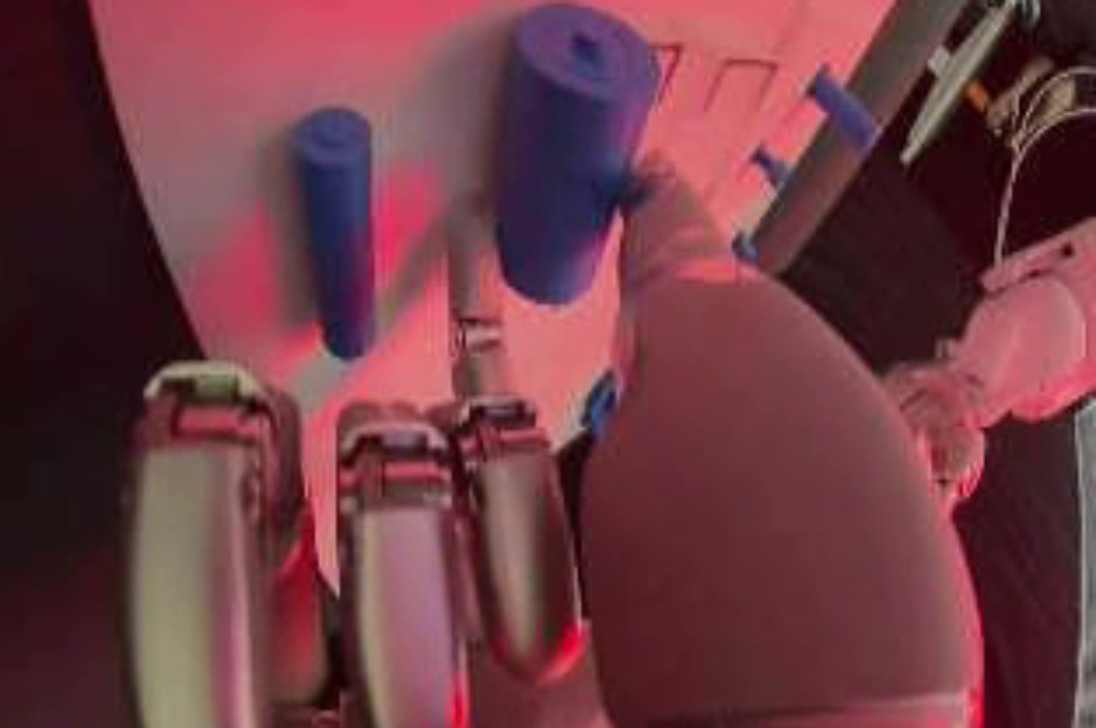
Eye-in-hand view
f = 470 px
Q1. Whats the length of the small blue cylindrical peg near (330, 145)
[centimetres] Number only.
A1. 4.7

